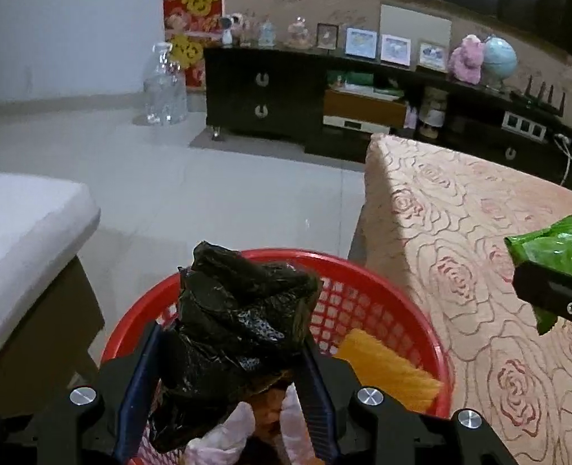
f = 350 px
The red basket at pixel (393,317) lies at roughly 9.3 inches from the camera.
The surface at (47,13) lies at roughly 60.9 inches from the camera.
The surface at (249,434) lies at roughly 8.6 inches from the camera.
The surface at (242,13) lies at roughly 60.9 inches from the camera.
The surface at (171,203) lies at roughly 44.8 inches from the camera.
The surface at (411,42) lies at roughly 49.1 inches from the camera.
